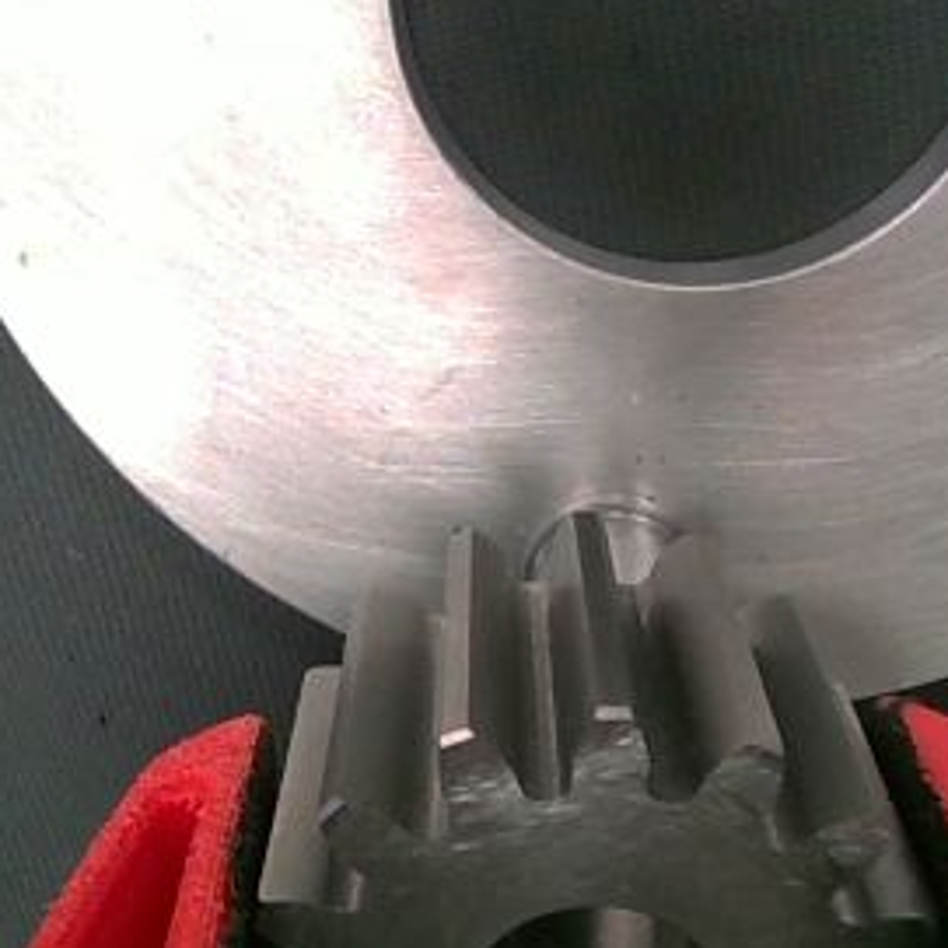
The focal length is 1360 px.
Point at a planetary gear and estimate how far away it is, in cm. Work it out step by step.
Position in the image: (592, 883)
Edge pixels: (269, 847), (925, 898)
Apparent size = sqrt((925 - 269)**2 + (898 - 847)**2) = 658 px
Physical size ~ 3.9 cm
Depth = focal length * physical size / apparent size = 1360 * 3.9 / 658 = 8.1 cm
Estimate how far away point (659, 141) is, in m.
0.117
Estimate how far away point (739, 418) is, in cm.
12.0
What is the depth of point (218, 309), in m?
0.122
